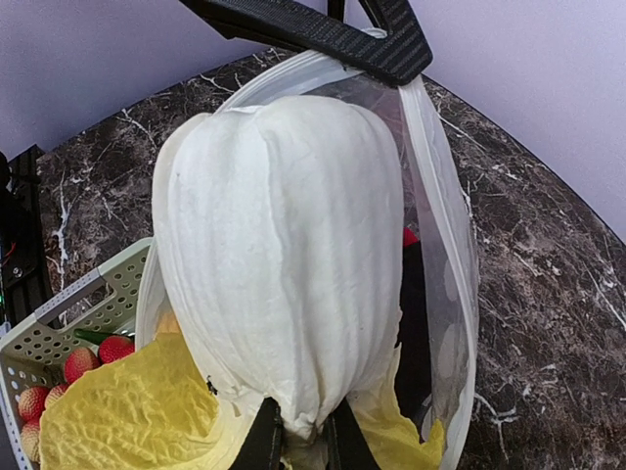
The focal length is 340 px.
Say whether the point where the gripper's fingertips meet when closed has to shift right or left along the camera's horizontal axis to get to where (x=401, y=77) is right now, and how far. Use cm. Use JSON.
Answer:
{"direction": "right", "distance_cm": 2.9}

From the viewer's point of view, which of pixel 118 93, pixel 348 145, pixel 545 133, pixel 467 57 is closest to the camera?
pixel 348 145

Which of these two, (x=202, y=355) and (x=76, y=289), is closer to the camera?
(x=202, y=355)

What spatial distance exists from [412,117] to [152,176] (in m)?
0.41

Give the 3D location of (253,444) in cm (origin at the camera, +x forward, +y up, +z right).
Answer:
(6.2, -4.5, -1.1)

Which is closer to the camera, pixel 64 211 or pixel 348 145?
pixel 348 145

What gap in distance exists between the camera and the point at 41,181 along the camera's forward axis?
0.43 metres

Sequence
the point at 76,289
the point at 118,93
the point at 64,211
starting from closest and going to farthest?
the point at 76,289
the point at 64,211
the point at 118,93

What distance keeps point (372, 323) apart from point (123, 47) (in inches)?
25.14

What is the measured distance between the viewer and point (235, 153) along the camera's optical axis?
7.2cm

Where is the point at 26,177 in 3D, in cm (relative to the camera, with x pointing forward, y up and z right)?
(42.1, 9.7, -46.2)

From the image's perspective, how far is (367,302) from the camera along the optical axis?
0.08 metres

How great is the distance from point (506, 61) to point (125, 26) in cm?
65.5

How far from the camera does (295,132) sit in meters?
0.07

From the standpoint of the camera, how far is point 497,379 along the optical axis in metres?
0.28

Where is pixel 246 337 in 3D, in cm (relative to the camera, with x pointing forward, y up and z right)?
(7.6, -2.4, -1.3)

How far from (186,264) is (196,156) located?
0.03m

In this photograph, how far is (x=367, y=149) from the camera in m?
0.08

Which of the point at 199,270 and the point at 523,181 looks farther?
the point at 523,181

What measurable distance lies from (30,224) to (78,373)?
297mm

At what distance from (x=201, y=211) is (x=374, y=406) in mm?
75

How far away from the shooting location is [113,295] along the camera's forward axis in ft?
0.91

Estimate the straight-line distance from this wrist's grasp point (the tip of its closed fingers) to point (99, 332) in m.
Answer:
0.28

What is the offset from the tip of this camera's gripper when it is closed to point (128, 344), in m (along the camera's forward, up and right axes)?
(0.164, -0.043, -0.155)

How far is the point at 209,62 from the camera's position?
600 millimetres

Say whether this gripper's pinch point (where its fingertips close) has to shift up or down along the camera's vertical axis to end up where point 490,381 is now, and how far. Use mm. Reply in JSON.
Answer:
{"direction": "down", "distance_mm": 94}

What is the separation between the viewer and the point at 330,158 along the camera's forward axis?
0.07 metres
